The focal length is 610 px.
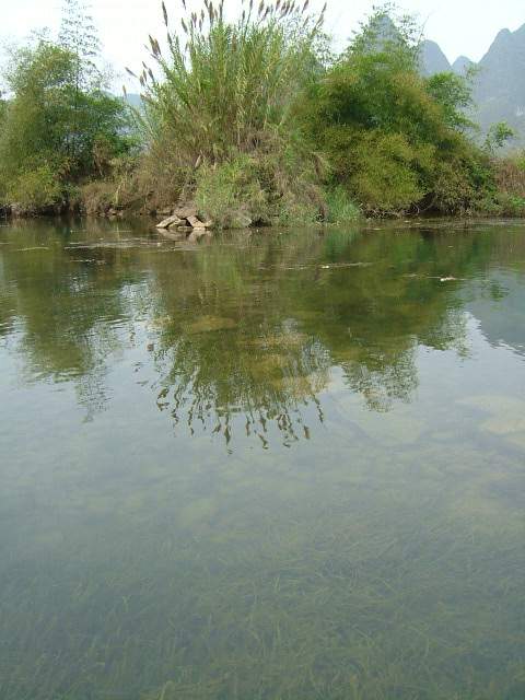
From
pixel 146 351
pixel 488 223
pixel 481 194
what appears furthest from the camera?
pixel 481 194

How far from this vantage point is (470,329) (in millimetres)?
4668

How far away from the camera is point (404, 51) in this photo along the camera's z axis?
902 inches

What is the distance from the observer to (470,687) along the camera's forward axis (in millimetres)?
1411

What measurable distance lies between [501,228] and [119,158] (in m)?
16.1

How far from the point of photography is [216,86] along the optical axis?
15078mm

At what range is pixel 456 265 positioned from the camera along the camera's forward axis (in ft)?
27.6

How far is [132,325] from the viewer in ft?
16.5

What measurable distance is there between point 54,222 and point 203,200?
312 inches

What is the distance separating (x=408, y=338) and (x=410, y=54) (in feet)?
74.3

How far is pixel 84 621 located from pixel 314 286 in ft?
17.7

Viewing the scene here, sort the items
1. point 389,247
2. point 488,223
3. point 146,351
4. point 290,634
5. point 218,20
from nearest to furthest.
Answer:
point 290,634 → point 146,351 → point 389,247 → point 218,20 → point 488,223

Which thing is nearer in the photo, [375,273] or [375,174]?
[375,273]

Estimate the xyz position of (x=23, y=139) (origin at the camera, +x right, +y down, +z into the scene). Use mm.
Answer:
(-10031, -8837, 25406)

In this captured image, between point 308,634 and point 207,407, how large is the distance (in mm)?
1668

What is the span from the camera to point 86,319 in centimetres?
529

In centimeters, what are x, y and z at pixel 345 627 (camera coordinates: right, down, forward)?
(22, 73, 160)

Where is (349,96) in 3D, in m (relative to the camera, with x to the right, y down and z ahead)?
(2.91, -8.46, 20.23)

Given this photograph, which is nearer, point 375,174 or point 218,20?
point 218,20

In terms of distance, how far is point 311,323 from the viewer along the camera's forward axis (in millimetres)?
4934

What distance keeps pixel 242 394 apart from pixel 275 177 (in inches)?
548

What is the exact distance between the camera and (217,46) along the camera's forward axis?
14.7m

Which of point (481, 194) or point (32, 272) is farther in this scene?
point (481, 194)
